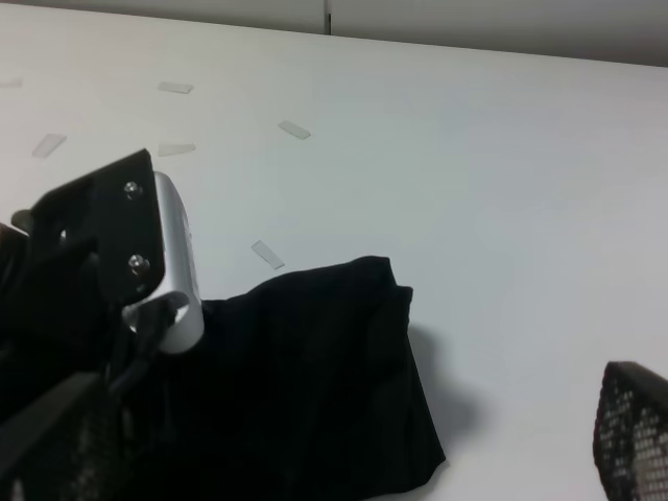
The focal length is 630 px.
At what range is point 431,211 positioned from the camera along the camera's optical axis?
521 mm

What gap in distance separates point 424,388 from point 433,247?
125 millimetres

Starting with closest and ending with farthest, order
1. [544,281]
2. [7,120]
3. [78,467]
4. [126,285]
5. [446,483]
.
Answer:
1. [78,467]
2. [126,285]
3. [446,483]
4. [544,281]
5. [7,120]

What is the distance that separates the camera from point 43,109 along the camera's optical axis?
0.593 m

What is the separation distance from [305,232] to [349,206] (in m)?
0.046

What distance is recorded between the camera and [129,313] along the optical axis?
210 mm

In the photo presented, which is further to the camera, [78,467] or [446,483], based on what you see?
[446,483]

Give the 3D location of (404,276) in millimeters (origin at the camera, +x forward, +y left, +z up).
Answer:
(474, -51, -19)

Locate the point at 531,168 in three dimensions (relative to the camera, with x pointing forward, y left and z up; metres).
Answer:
(0.561, -0.172, 0.072)

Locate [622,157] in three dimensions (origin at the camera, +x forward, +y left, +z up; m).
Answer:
(0.574, -0.256, 0.084)

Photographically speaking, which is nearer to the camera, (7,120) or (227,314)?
(227,314)

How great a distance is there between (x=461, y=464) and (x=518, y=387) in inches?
2.69

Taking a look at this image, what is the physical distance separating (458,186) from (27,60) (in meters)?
0.446

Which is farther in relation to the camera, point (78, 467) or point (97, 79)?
point (97, 79)

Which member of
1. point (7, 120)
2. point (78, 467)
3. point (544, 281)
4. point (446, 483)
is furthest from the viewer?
point (7, 120)

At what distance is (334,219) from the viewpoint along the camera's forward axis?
1.679 feet

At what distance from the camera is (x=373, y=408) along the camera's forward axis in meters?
0.374

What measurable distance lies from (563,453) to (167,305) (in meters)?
0.278

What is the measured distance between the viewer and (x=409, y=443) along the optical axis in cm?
36.8

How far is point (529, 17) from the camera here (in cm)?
67.0

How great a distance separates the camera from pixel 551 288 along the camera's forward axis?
0.471 m

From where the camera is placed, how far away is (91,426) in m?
0.112

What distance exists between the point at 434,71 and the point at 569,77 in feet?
0.449
